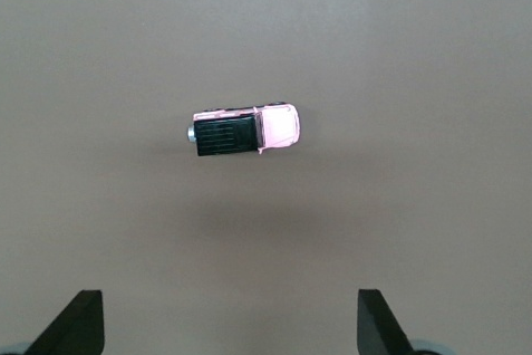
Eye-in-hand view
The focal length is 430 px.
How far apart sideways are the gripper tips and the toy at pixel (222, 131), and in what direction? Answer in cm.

Best guess: 3.2 centimeters to the left.

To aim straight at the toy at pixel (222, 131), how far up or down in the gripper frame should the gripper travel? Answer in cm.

Looks like 3.5 centimeters up.

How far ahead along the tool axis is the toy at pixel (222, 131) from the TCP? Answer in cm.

33.4 centimeters ahead.

